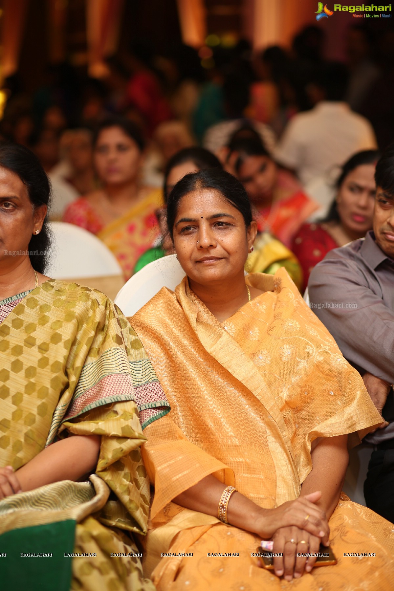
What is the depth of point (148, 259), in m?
2.949
